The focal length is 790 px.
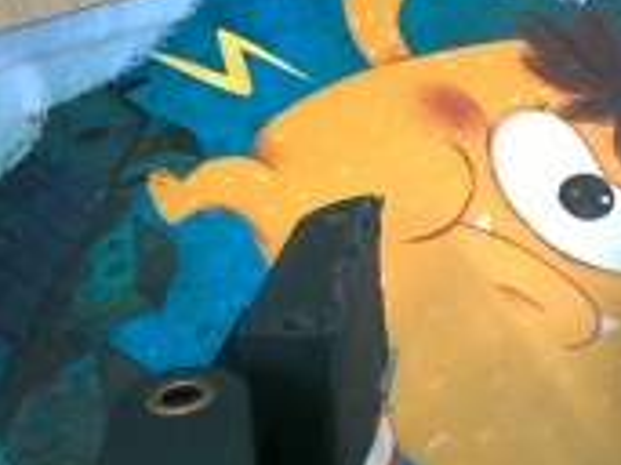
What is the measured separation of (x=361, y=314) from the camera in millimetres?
82

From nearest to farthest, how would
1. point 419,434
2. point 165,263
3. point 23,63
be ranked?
point 419,434 → point 165,263 → point 23,63

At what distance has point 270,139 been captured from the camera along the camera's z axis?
0.433 feet

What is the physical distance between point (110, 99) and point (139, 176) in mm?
18

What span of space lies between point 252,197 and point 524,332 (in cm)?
4.7

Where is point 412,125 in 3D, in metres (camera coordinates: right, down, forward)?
(0.017, -0.018, 0.129)

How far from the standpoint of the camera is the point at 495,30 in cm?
13.7

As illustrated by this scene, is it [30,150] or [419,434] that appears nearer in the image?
[419,434]

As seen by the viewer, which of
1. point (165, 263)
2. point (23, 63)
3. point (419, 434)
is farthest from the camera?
point (23, 63)

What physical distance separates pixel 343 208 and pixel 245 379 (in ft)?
0.09

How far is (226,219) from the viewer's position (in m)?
0.13

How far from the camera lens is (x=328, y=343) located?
0.07m

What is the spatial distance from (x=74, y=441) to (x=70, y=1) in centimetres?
12.4

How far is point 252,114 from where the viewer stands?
0.14 meters

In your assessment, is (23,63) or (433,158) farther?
(23,63)

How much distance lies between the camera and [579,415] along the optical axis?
3.93 inches

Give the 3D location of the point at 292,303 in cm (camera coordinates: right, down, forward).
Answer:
(-0.1, 0.7, 7.6)

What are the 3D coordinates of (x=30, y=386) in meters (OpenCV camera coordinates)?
(-0.037, 0.021, 0.117)

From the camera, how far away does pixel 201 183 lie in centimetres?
13.0

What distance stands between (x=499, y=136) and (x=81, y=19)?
0.265 ft

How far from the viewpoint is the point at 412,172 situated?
12.4cm

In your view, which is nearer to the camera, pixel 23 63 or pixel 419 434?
pixel 419 434

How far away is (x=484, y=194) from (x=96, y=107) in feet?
0.22
